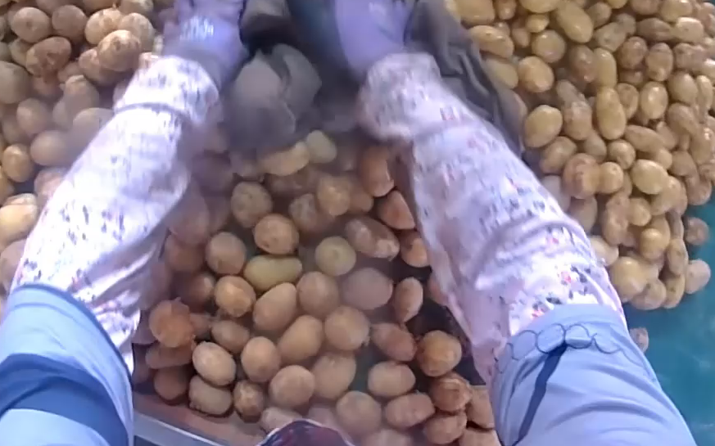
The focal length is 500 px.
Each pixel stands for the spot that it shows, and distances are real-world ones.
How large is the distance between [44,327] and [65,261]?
0.048m

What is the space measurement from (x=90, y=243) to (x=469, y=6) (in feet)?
1.544

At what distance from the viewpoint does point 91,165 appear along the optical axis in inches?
12.04

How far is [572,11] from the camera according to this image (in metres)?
0.519

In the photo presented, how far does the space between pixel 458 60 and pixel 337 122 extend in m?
0.156

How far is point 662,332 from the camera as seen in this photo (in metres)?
0.600

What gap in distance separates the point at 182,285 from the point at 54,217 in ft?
0.729

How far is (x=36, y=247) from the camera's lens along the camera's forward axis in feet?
0.844

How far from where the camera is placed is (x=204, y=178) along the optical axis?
19.53 inches

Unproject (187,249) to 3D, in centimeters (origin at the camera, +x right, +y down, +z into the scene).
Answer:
(-16.5, 2.8, 47.4)

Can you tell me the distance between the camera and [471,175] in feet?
1.152

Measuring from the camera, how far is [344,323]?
48.7cm

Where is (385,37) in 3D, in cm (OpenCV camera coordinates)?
(2.6, -16.9, 43.8)

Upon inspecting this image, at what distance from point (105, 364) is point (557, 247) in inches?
10.69

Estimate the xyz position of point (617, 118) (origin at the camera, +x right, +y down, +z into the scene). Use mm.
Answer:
(299, -111, 513)

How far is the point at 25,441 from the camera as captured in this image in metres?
0.175

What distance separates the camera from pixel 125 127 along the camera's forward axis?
0.332m
